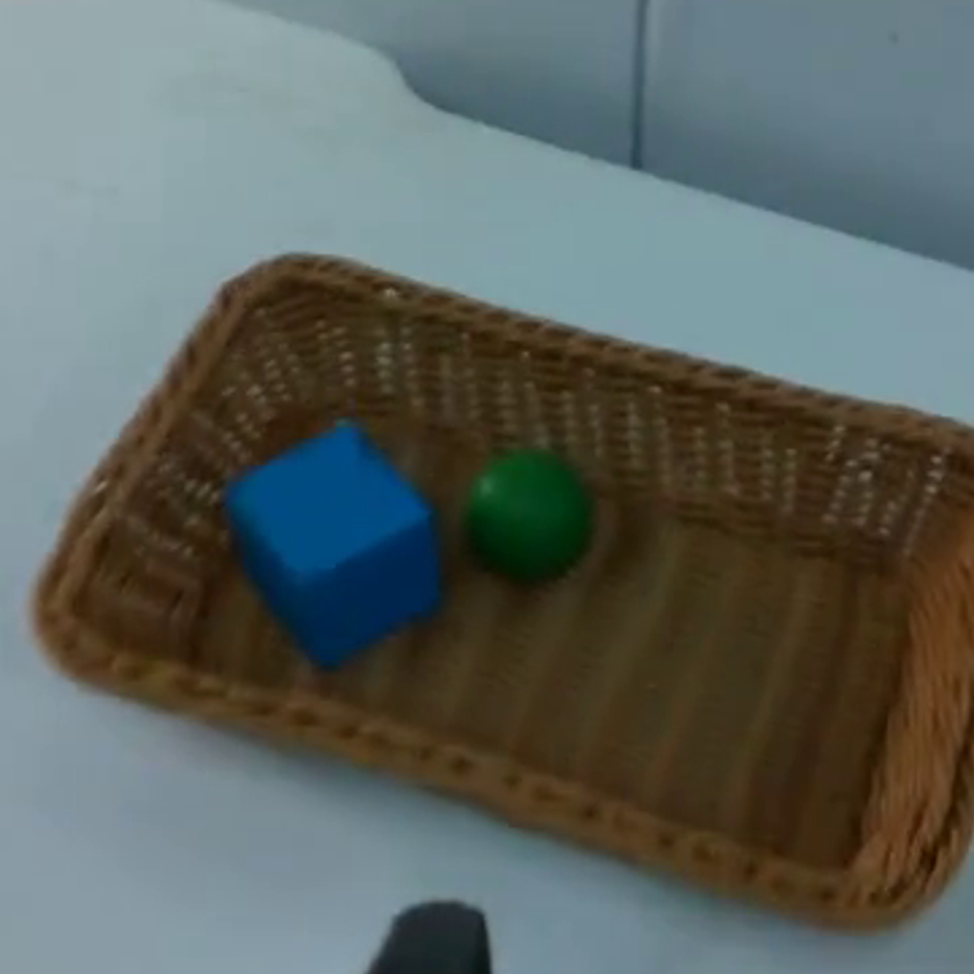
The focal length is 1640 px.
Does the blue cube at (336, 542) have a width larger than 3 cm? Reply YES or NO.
YES

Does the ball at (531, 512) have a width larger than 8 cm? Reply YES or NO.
NO

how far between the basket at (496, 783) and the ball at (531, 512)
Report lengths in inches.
Best guess: 4 in.

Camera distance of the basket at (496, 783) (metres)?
0.46 m.

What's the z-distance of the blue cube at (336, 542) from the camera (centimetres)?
Estimated at 51 cm.

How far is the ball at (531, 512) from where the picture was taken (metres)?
Estimated at 0.54 m.

